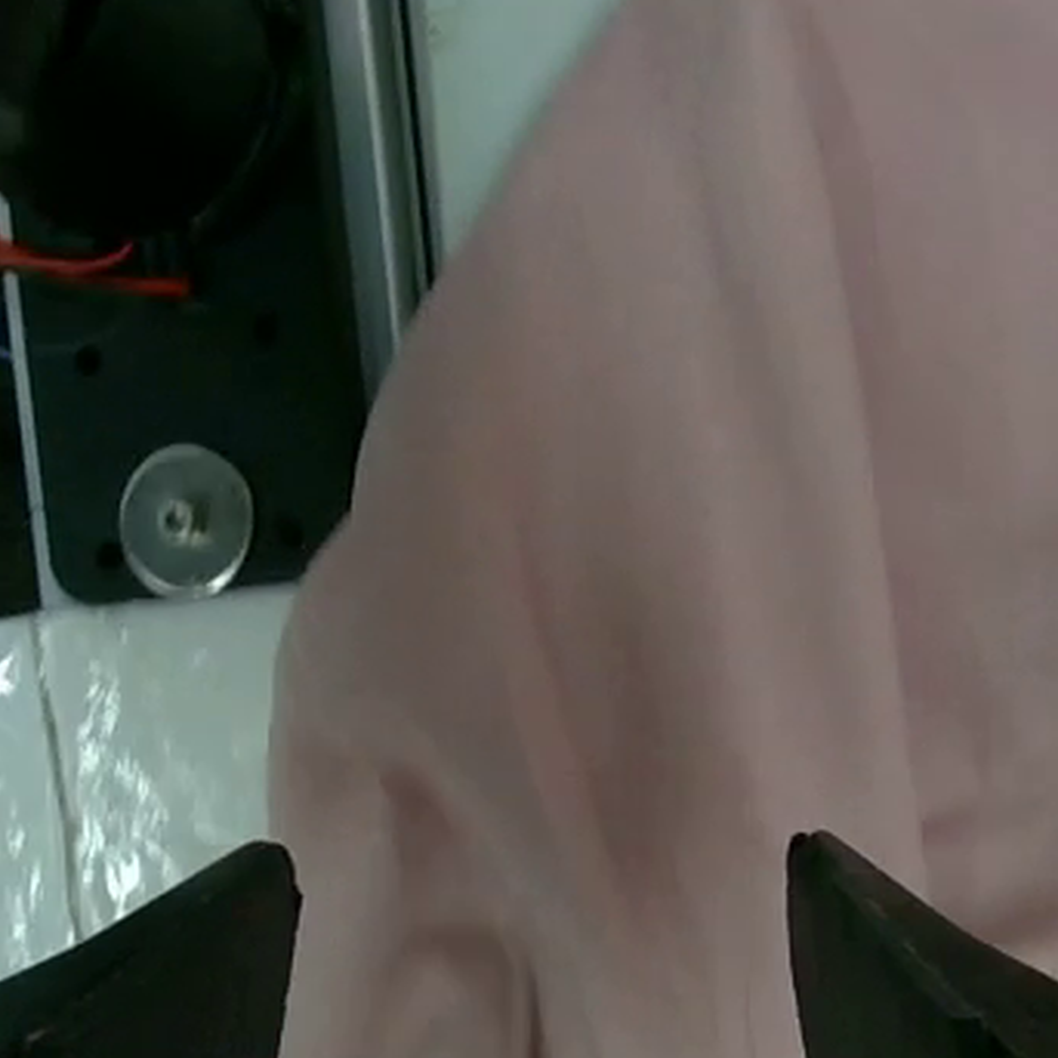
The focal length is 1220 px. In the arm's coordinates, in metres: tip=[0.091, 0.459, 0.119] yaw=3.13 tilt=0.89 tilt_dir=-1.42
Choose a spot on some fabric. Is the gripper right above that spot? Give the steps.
Fabric: at (948, 513)
Where the gripper would land: (637, 809)
Error right in the picture ≈ 0.055 m
Error up in the picture ≈ 0.051 m
Picture right, in the arm's axes = (cos(yaw), sin(yaw)) = (cos(3.13), sin(3.13)) = (-1.000, 0.012)
Picture up, in the arm's axes = (-sin(yaw), cos(yaw)) = (-0.012, -1.000)
Move = error right × picture right + error up × picture up = 0.055 × (-1.000, 0.012) + 0.051 × (-0.012, -1.000) = (-0.056, -0.050) m
Goal = tip + move = (0.091, 0.459) + (-0.056, -0.050) = (0.035, 0.409) m
Distance to move = √((-0.056)² + (-0.050)²) = 0.075 m
Lined up (within 0.02 m)? 0.075 ≥ 0.02, so no
